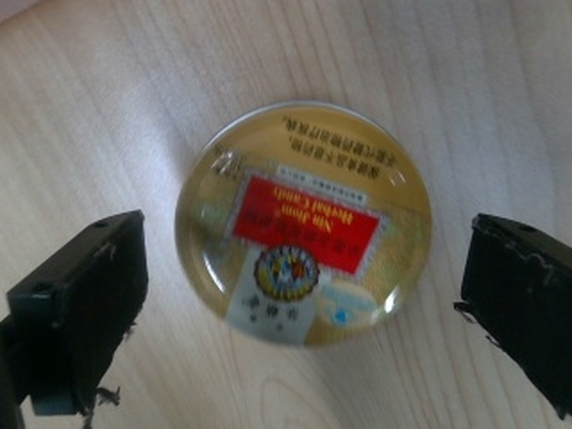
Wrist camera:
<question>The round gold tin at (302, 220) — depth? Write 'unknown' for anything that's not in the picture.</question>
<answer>12.2cm.</answer>
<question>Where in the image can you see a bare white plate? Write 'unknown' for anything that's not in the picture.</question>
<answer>unknown</answer>
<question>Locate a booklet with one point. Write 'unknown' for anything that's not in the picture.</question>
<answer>unknown</answer>
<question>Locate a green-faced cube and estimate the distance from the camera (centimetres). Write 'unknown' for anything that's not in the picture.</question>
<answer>unknown</answer>
